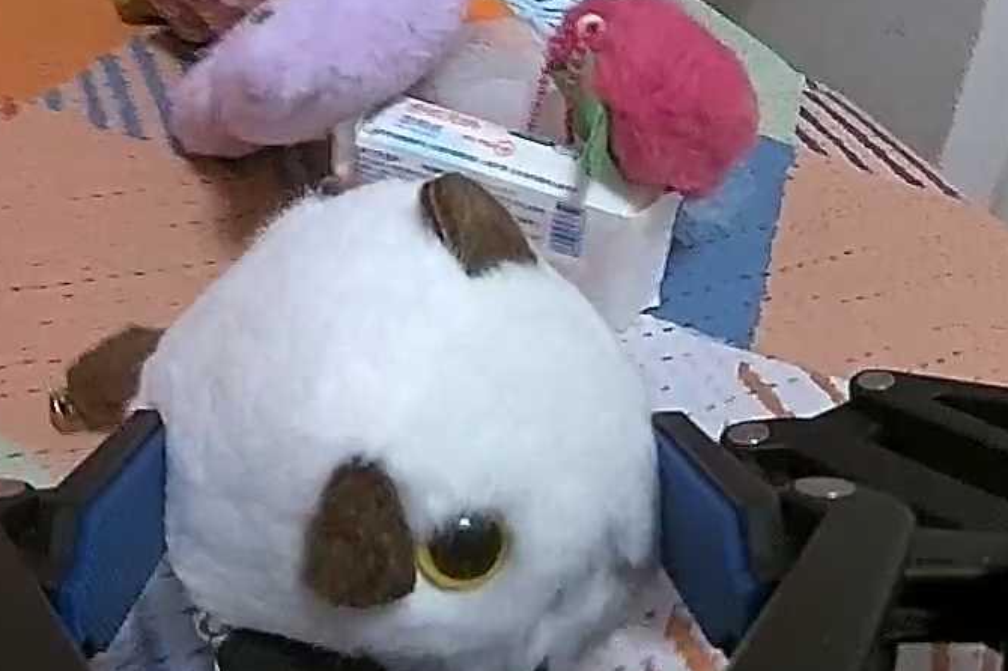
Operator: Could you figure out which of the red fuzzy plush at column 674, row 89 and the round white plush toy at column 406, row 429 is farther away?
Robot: red fuzzy plush
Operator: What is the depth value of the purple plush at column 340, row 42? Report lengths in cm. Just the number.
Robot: 28.1
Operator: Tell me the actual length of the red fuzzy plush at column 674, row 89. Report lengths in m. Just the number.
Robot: 0.057
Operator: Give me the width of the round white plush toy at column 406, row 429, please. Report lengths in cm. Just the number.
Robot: 6.4
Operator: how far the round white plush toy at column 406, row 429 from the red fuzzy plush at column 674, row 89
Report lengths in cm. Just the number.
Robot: 15.8
